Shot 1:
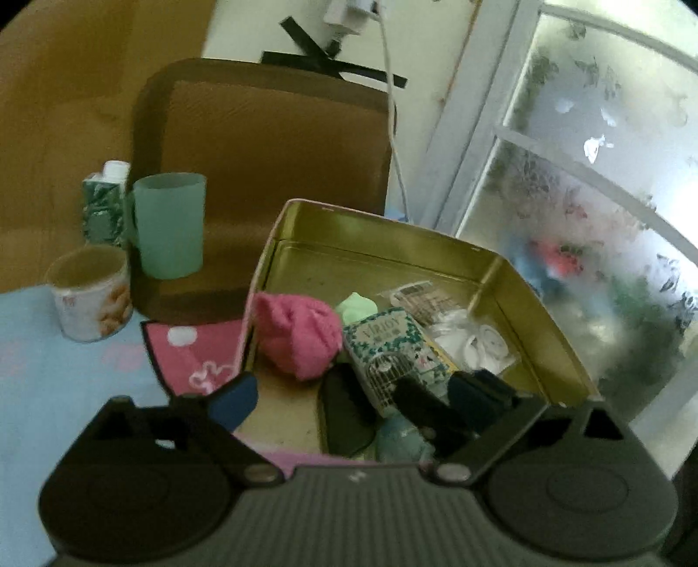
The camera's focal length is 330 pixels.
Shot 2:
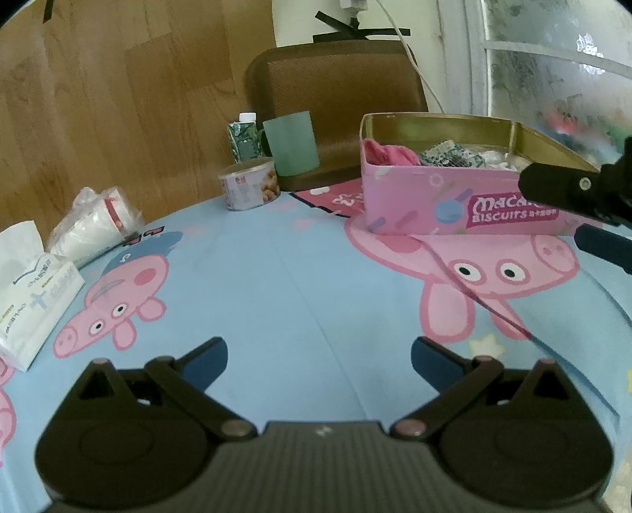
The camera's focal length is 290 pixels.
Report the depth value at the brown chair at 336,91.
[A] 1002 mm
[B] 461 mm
B

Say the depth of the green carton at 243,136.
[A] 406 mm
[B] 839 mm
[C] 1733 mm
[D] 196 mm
A

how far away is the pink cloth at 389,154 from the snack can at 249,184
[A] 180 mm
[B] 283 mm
A

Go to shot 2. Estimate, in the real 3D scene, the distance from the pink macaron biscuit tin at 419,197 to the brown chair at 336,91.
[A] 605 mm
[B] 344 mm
B

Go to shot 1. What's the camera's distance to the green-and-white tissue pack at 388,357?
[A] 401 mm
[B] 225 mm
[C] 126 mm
B

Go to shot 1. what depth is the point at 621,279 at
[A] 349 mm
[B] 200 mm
A

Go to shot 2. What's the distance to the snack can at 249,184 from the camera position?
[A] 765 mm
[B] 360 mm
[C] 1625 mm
B

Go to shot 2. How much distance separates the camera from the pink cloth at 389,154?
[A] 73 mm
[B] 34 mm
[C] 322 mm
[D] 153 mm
C

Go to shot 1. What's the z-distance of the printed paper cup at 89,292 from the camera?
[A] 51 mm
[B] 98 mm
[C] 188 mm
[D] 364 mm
C

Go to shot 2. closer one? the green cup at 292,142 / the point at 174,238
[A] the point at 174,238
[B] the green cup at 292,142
A

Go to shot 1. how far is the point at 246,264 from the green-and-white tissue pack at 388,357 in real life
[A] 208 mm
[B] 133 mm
A

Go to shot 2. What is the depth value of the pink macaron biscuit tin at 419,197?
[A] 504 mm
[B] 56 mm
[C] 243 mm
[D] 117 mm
C

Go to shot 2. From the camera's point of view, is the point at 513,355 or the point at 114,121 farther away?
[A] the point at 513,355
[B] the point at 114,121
B

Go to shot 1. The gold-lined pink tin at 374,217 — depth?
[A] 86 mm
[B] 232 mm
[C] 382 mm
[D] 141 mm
C

